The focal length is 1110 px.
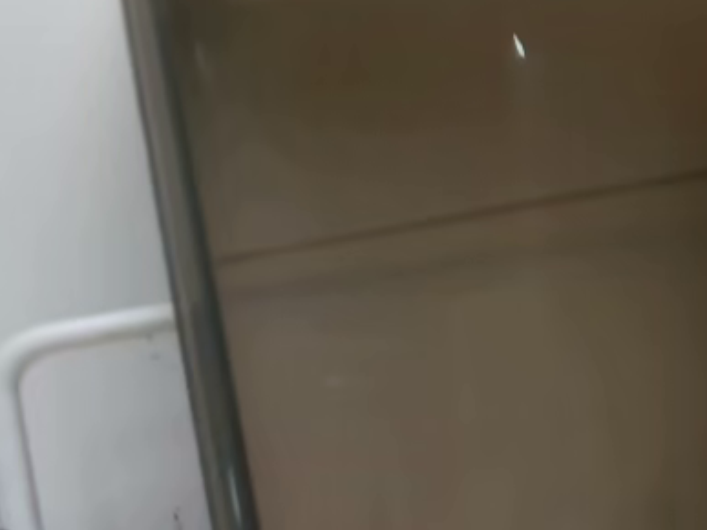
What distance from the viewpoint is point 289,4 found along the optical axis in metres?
0.262

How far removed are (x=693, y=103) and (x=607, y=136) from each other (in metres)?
0.024

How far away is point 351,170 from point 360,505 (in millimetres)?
77

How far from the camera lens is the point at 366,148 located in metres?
0.262

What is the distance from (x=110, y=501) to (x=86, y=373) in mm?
29

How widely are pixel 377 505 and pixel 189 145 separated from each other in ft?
0.304

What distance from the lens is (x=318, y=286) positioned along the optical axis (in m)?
0.258

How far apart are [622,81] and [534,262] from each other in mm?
50

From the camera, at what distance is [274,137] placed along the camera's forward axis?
0.851 feet

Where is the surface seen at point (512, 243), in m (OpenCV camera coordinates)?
(0.038, -0.005, 0.264)

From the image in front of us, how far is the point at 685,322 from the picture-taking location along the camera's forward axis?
267mm

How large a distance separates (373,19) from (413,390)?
0.088 meters

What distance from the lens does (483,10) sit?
268 mm

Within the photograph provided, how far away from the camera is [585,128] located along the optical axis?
0.268m

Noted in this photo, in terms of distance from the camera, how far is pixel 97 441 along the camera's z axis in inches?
9.93

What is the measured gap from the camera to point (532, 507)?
0.259 meters

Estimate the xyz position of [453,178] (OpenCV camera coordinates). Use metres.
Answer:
(0.024, -0.021, 0.264)

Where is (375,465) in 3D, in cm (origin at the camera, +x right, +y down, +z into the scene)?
(0.5, 4.6, 25.6)
